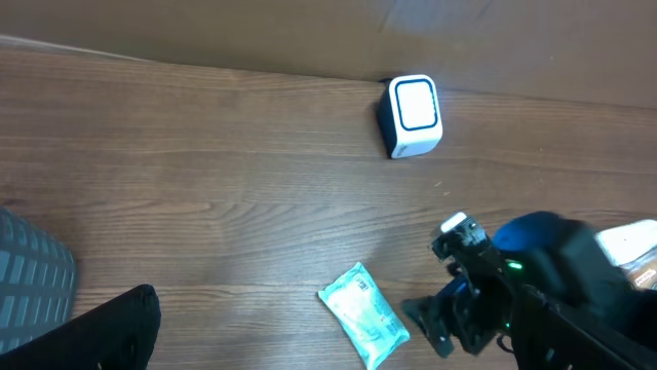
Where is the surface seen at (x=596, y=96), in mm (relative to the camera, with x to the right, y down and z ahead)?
(598, -202, 741)

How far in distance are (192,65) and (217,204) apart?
264 millimetres

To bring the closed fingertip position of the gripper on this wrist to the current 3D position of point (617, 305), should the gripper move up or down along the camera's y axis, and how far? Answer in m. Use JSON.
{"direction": "down", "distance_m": 0.057}

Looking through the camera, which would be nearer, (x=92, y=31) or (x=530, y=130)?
(x=92, y=31)

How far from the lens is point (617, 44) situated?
590mm

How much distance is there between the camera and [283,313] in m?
0.48

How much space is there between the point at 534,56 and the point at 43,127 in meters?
0.84

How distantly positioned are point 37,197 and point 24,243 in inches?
7.69

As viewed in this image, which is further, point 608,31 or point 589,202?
point 589,202

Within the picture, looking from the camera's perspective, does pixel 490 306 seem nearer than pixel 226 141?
Yes

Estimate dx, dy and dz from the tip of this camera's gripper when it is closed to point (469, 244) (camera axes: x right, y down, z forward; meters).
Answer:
(0.145, 0.026, 0.251)

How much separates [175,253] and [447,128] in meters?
0.53

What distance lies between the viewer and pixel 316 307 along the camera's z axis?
49.6 cm

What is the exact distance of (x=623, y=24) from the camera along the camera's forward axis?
0.55 metres

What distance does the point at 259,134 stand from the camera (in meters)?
0.57

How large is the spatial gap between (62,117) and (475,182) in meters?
0.71

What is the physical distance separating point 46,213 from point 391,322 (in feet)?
1.72

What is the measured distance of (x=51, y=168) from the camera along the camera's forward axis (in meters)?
0.49

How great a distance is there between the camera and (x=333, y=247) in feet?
1.75

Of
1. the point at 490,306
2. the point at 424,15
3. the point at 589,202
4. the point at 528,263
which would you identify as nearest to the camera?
the point at 528,263

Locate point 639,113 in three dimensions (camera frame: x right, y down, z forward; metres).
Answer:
(0.740, -0.174, 0.792)

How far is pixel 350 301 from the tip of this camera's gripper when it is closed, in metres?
0.43

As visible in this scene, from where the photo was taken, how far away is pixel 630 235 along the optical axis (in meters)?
0.62

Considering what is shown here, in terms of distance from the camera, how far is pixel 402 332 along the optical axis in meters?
0.50

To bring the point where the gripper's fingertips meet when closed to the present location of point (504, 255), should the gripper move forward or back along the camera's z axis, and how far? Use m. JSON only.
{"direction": "forward", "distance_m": 0.190}

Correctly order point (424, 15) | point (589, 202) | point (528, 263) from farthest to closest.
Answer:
point (589, 202), point (424, 15), point (528, 263)

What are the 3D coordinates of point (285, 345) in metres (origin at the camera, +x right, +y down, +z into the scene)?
(-0.064, 0.226, 0.471)
